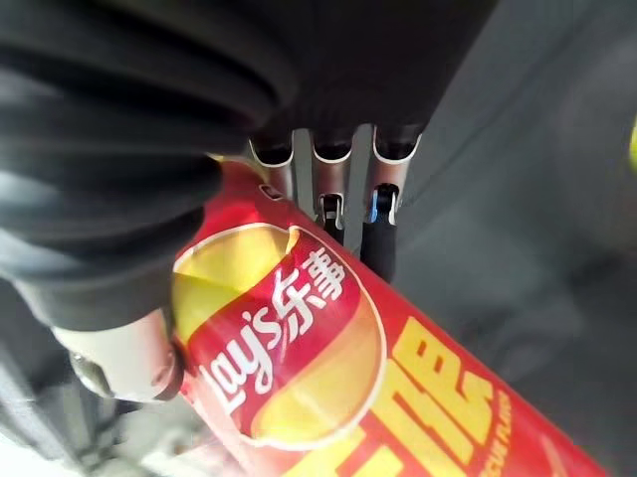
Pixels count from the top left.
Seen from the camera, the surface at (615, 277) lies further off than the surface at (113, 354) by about 9.1 in.
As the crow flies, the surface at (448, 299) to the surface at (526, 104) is 8.8 in.
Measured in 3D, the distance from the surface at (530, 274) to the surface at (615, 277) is 2.8 in.
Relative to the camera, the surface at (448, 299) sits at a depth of 15.4 in.
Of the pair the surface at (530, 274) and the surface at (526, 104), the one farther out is the surface at (530, 274).
